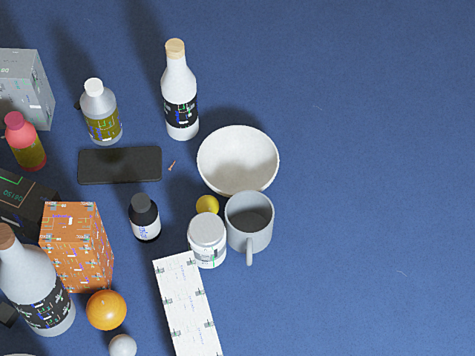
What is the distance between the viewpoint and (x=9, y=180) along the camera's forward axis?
45.26 inches

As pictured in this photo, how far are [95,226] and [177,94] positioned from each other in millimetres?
284

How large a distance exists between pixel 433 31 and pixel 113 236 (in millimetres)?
766

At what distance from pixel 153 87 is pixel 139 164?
0.580ft

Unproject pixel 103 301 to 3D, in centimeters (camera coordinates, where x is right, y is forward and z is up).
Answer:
(-20.4, 107.9, -18.8)

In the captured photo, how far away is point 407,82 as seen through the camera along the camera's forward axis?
1376 millimetres

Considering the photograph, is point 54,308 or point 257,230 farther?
point 257,230

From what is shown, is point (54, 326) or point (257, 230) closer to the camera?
point (54, 326)

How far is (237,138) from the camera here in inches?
50.28

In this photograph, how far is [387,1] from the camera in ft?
4.86

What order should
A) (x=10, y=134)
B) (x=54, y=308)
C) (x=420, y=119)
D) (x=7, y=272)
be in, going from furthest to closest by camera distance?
(x=420, y=119)
(x=10, y=134)
(x=54, y=308)
(x=7, y=272)

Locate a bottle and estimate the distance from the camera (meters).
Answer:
[101,113], 1.209 meters

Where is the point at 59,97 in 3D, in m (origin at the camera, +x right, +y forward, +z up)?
(-0.338, 1.348, 0.153)

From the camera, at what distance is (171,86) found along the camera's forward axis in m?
1.17

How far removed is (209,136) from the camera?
124.8 cm

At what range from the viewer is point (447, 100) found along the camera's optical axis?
135.6 cm

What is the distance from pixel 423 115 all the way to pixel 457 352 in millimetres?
453

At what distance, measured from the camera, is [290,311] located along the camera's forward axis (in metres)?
1.14
